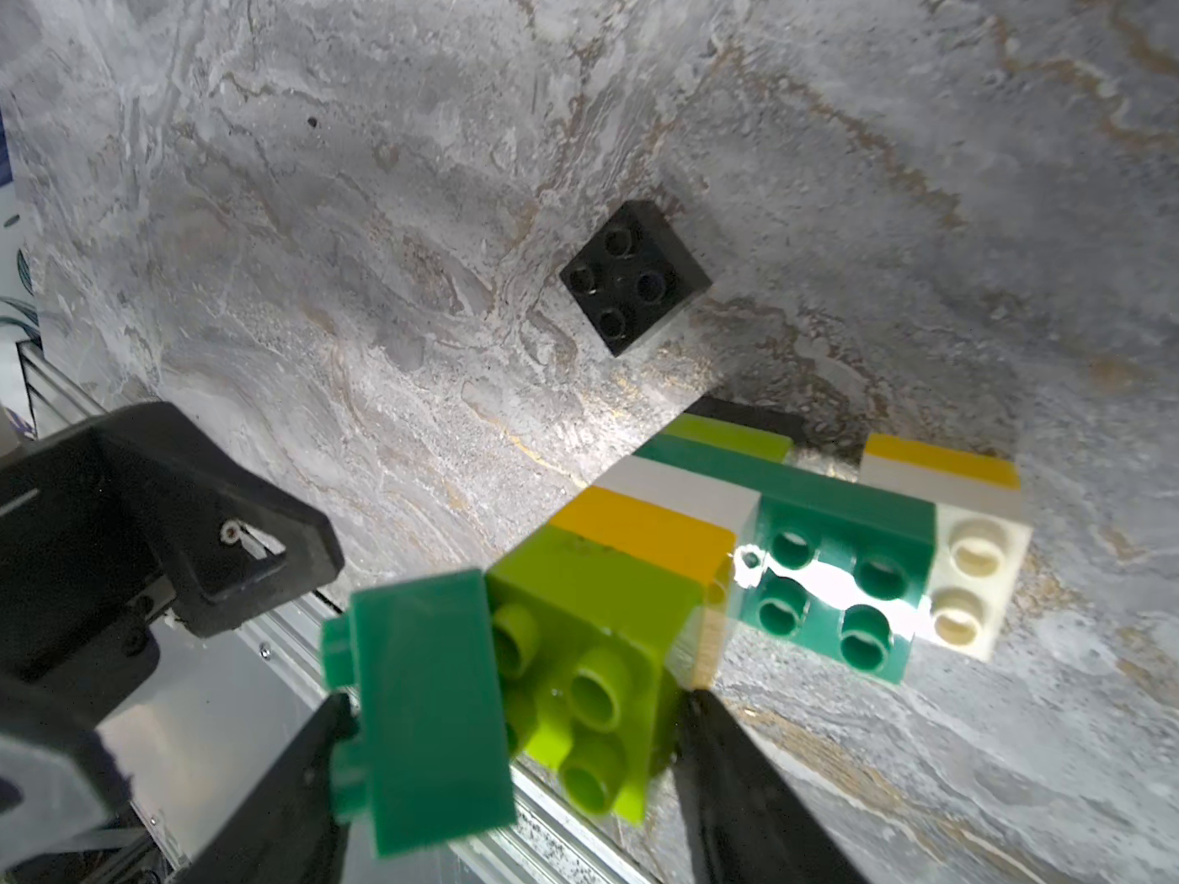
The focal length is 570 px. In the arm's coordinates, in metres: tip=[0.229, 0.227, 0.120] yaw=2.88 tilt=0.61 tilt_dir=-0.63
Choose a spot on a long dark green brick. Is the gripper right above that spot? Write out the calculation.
Long dark green brick: at (423, 714)
Where the gripper would land: (528, 724)
Gap right in the picture ≈ -0.004 m
Gap up in the picture ≈ 0.015 m
Picture right, in the arm's axes = (cos(yaw), sin(yaw)) = (cos(2.88), sin(2.88)) = (-0.966, 0.259)
Picture up, in the arm's axes = (-sin(yaw), cos(yaw)) = (-0.259, -0.966)
Move = gap right × picture right + gap up × picture up = -0.004 × (-0.966, 0.259) + 0.015 × (-0.259, -0.966) = (0.000, -0.016) m
Target = tip + move = (0.229, 0.227) + (0.000, -0.016) = (0.229, 0.211) m
Distance to move = √(0.000² + (-0.016)²) = 0.016 m
Lined up (within 0.02 m)? 0.016 < 0.02, so yes
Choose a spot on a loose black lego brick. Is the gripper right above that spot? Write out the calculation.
Loose black lego brick: at (632, 275)
Where the gripper would land: (528, 724)
Gap right in the picture ≈ -0.025 m (measured in the arm's xy plane; from this camera angle, the point appears right of the landing spot)
Gap up in the picture ≈ 0.065 m
Picture right, in the arm's axes = (cos(yaw), sin(yaw)) = (cos(2.88), sin(2.88)) = (-0.966, 0.259)
Picture up, in the arm's axes = (-sin(yaw), cos(yaw)) = (-0.259, -0.966)
Move = gap right × picture right + gap up × picture up = -0.025 × (-0.966, 0.259) + 0.065 × (-0.259, -0.966) = (0.007, -0.069) m
Target = tip + move = (0.229, 0.227) + (0.007, -0.069) = (0.236, 0.158) m
Distance to move = √(0.007² + (-0.069)²) = 0.069 m
Lined up (within 0.02 m)? 0.069 ≥ 0.02, so no
